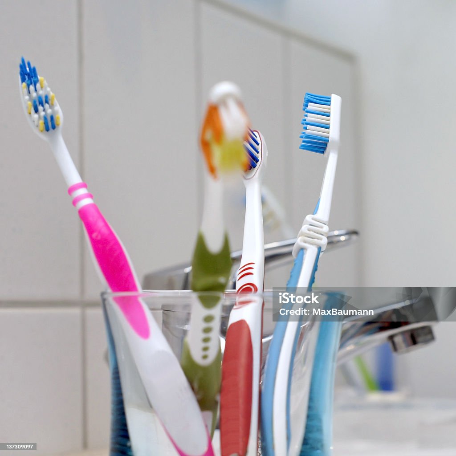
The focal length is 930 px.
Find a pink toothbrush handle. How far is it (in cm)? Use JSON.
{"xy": [110, 258], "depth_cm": 36.7}
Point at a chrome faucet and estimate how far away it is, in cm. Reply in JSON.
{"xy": [357, 332], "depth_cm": 51.0}
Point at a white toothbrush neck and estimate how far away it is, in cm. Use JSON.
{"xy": [252, 237], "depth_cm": 38.3}
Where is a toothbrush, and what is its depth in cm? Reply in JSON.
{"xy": [213, 246], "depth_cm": 33.4}
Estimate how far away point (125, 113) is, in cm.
55.7
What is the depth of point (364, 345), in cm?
51.8
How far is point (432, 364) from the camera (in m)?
0.687
